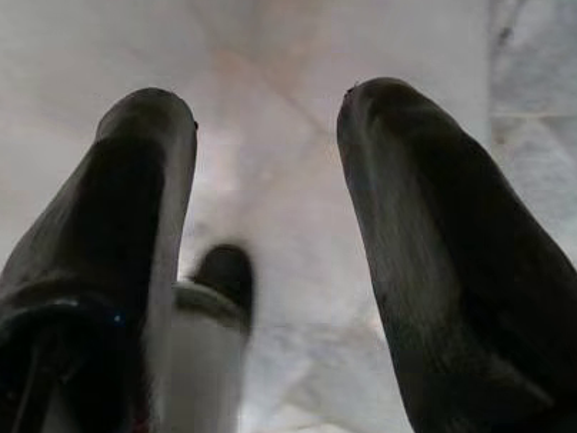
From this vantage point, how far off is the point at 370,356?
Maybe 26.0 inches.
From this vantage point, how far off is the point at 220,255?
Maybe 24.7 inches.
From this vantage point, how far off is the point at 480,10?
Maybe 25.1 inches.
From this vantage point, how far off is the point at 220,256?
Maybe 24.7 inches.
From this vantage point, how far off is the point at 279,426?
Maybe 26.1 inches.
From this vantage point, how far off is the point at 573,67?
Maybe 25.8 inches.
